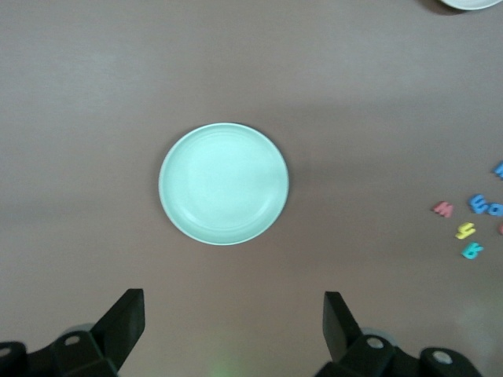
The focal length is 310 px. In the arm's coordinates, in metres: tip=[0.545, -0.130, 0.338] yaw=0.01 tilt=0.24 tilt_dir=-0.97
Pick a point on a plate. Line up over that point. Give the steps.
Plate: at (224, 174)
Spot straight below the gripper: (218, 171)
Offset right in the picture ~ 0.009 m
Offset up in the picture ~ -0.005 m
Picture right, in the arm's axes = (cos(yaw), sin(yaw)) = (cos(0.01), sin(0.01)) = (1.000, 0.010)
Picture up, in the arm's axes = (-sin(yaw), cos(yaw)) = (-0.010, 1.000)
Move = offset right * picture right + offset up * picture up = 0.009 * (1.000, 0.010) + (-0.005) * (-0.010, 1.000) = (0.009, -0.005) m
New position = tip + move = (0.545, -0.130) + (0.009, -0.005) = (0.554, -0.135) m
Length of the move = sqrt(0.009**2 + (-0.005)**2) = 0.010 m
Lined up already (within 0.02 m)? 0.010 < 0.02, so yes
